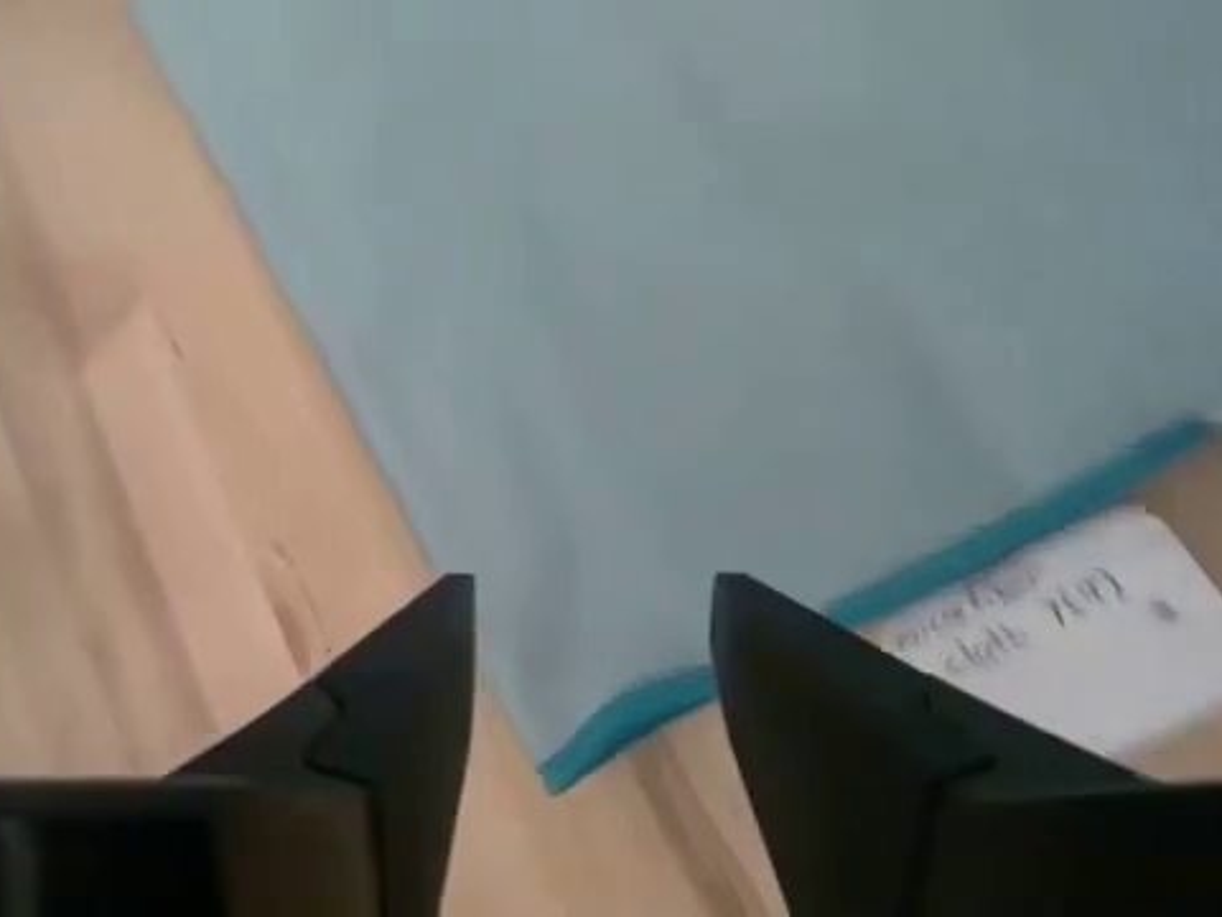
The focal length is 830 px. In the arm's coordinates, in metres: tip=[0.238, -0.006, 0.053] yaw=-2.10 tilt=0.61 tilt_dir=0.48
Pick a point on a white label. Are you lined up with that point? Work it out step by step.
White label: at (1067, 625)
Spot straight below the gripper: (746, 539)
Error right in the picture: about 0.055 m
Error up in the picture: about -0.011 m
Picture right, in the arm's axes = (cos(yaw), sin(yaw)) = (cos(-2.10), sin(-2.10)) = (-0.505, -0.863)
Picture up, in the arm's axes = (-sin(yaw), cos(yaw)) = (0.863, -0.505)
Move = error right * picture right + error up * picture up = 0.055 * (-0.505, -0.863) + (-0.011) * (0.863, -0.505) = (-0.037, -0.042) m
Target = tip + move = (0.238, -0.006) + (-0.037, -0.042) = (0.201, -0.048) m
Distance to move = sqrt((-0.037)^2 + (-0.042)^2) = 0.056 m
Lined up (within 0.02 m)? 0.056 >= 0.02, so no
